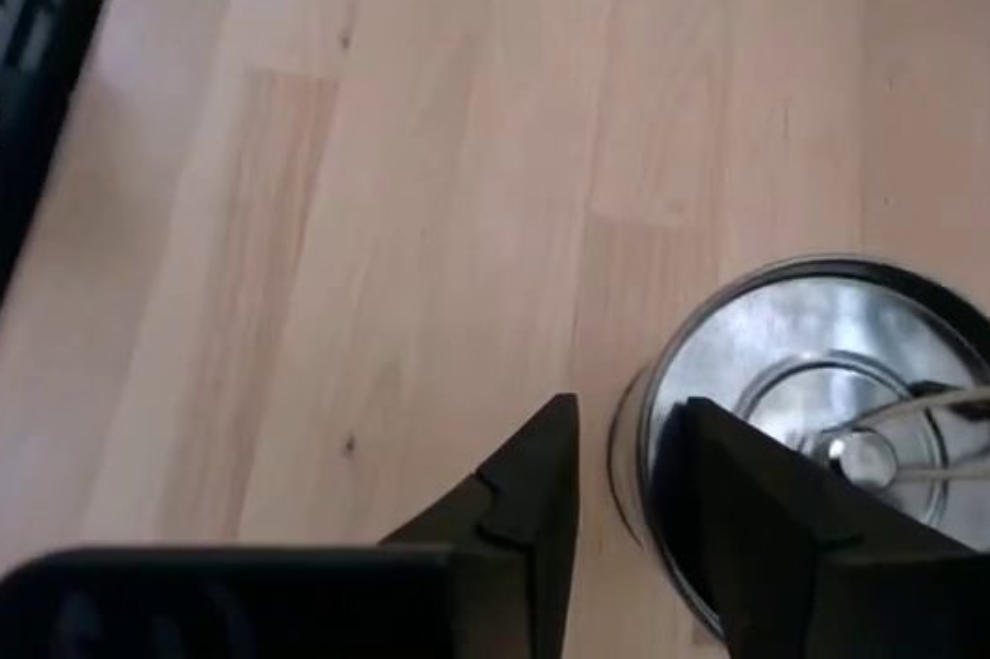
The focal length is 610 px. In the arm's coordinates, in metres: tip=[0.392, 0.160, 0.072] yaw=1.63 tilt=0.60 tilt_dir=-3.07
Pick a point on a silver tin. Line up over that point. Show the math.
Silver tin: at (810, 343)
Where the gripper would land: (638, 423)
Gap right in the picture: about 0.033 m
Gap up in the picture: about 0.015 m
Picture right, in the arm's axes = (cos(yaw), sin(yaw)) = (cos(1.63), sin(1.63)) = (-0.059, 0.998)
Picture up, in the arm's axes = (-sin(yaw), cos(yaw)) = (-0.998, -0.059)
Move = gap right * picture right + gap up * picture up = 0.033 * (-0.059, 0.998) + 0.015 * (-0.998, -0.059) = (-0.017, 0.032) m
Target = tip + move = (0.392, 0.160) + (-0.017, 0.032) = (0.375, 0.192) m
Length of the move = sqrt((-0.017)^2 + 0.032^2) = 0.036 m
Lined up before moving (within 0.02 m)? 0.036 >= 0.02, so no
